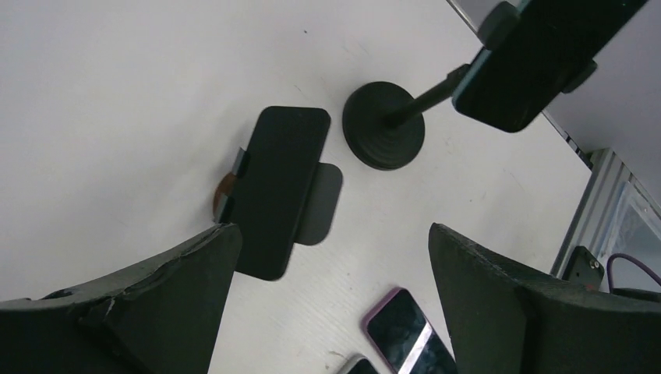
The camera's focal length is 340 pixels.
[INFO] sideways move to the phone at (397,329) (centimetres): right 7.4
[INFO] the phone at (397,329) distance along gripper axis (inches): 1.8
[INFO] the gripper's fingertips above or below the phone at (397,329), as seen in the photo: above
